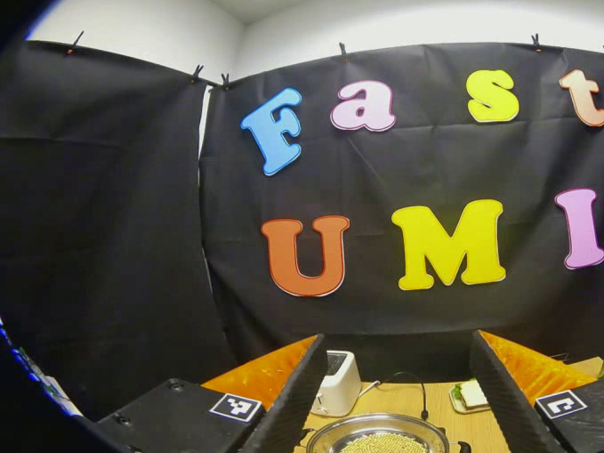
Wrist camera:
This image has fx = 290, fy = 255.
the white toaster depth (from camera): 23.0 inches
